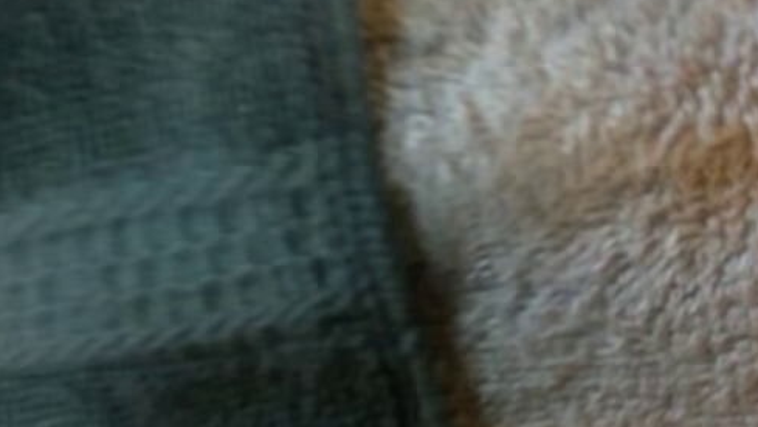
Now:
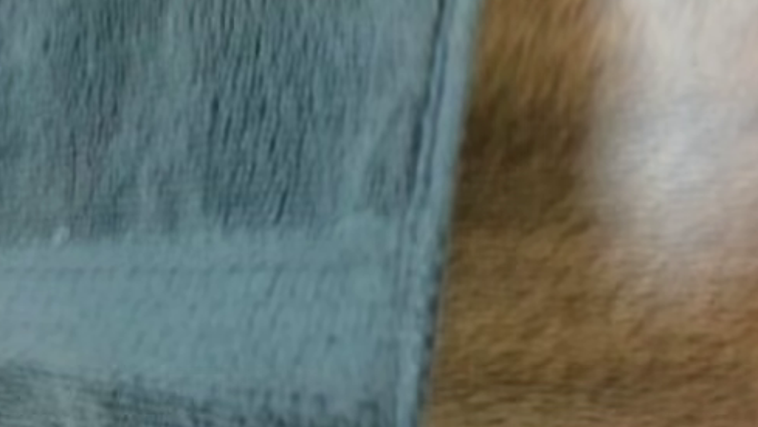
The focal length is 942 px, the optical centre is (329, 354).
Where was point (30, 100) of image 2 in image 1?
out of view
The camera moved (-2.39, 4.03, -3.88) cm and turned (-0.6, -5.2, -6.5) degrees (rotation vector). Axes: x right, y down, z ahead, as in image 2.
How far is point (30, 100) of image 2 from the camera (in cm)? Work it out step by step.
Same point in image 1: out of view, so can't triangulate
Estimated depth ≈ 17.0 cm
